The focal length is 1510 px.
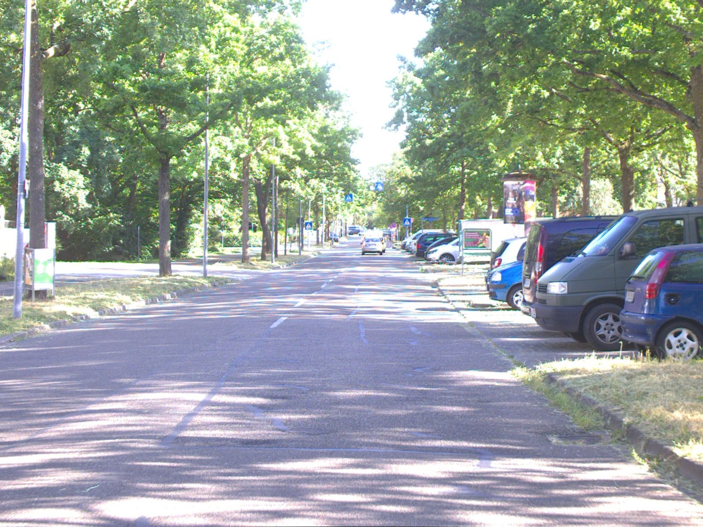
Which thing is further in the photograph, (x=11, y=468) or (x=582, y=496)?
(x=11, y=468)

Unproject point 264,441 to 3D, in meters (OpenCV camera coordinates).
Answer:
(-0.66, 1.35, 11.47)

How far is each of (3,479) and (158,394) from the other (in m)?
5.34

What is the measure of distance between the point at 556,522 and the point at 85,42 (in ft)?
84.7

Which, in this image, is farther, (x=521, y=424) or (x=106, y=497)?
(x=521, y=424)

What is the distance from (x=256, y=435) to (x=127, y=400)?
317 cm

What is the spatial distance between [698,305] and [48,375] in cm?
770

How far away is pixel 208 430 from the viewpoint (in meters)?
12.2

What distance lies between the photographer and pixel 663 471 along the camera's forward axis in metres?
10.3

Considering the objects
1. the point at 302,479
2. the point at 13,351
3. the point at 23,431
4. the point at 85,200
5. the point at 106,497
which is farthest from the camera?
the point at 85,200

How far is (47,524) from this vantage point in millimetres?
8146

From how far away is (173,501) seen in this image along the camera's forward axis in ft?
29.0

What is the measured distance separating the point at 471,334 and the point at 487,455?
13.3 meters

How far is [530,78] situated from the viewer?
1717 inches

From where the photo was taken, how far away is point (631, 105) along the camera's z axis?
42770 millimetres

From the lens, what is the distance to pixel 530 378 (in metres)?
16.6

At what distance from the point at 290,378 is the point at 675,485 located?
24.0 feet

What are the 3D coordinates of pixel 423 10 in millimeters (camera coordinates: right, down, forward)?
(1955, -6809, 40784)

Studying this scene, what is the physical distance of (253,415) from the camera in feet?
43.8

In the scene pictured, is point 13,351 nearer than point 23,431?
No

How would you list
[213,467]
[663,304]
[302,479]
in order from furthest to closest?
[663,304] → [213,467] → [302,479]

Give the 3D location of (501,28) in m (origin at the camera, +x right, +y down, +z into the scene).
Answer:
(3.81, -5.94, 38.31)

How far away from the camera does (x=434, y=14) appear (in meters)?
40.5
